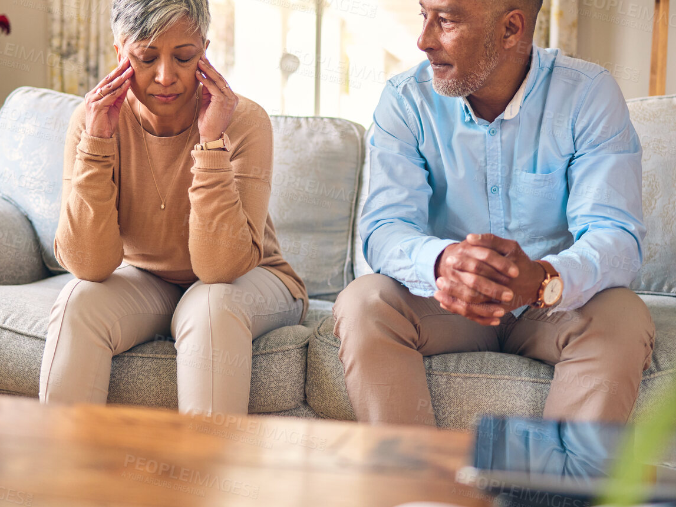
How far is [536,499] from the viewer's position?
655 millimetres

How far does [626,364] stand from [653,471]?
2.60ft

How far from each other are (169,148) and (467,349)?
70cm

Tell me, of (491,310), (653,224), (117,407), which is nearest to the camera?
(117,407)

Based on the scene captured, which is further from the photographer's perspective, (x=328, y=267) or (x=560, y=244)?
(x=328, y=267)

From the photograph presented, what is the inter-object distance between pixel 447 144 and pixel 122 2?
684 mm

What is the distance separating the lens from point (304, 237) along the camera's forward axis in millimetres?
2018

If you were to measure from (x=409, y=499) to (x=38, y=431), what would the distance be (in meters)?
0.39

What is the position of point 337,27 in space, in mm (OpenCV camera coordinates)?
(-3, -1050, 3649)

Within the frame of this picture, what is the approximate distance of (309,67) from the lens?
364 cm

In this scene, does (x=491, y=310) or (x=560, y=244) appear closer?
(x=491, y=310)

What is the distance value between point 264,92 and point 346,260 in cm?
186

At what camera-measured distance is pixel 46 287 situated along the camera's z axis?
1789mm

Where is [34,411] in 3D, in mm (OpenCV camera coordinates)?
(-329, 171, 840)

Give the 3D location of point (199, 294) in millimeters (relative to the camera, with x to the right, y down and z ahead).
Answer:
(-252, 74, 1424)

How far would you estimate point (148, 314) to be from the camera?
1.48 metres

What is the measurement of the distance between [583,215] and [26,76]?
281 centimetres

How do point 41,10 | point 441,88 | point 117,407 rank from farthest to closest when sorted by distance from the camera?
point 41,10 > point 441,88 > point 117,407

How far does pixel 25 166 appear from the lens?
6.59 ft

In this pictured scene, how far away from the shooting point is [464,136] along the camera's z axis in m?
1.56

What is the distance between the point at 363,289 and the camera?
1.43 metres

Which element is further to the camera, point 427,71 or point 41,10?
point 41,10

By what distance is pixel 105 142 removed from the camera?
1473 millimetres
